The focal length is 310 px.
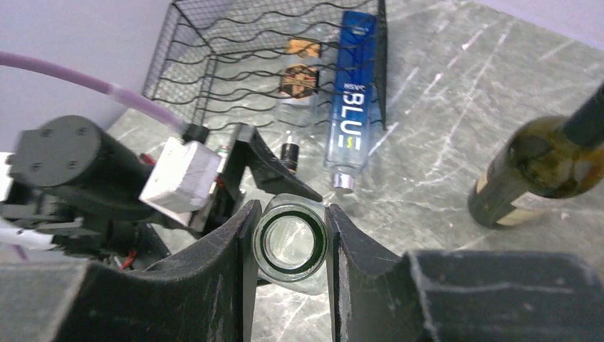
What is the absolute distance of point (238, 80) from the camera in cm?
64.2

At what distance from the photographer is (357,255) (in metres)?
0.080

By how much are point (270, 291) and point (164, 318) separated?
0.455 meters

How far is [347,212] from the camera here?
48.7 cm

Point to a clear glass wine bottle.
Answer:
[290, 244]

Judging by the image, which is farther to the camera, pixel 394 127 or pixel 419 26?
pixel 419 26

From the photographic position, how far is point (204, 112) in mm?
637

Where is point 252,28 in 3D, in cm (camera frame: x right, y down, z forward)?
(-12.2, -31.2, 68.4)

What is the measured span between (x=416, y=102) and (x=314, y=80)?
0.576ft

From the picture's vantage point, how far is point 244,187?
547 mm

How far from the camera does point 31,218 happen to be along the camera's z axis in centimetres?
27.2

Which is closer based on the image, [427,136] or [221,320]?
[221,320]

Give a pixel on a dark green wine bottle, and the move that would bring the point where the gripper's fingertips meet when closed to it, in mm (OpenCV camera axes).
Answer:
[530, 171], offset (198, -17, 115)

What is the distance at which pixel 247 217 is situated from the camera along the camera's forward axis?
11.6cm

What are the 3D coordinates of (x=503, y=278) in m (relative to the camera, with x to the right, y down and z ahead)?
(0.021, 0.012, 0.033)

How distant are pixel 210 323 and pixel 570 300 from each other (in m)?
0.065

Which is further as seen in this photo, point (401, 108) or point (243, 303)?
point (401, 108)

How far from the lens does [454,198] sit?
0.451m

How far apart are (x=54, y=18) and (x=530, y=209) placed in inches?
30.31
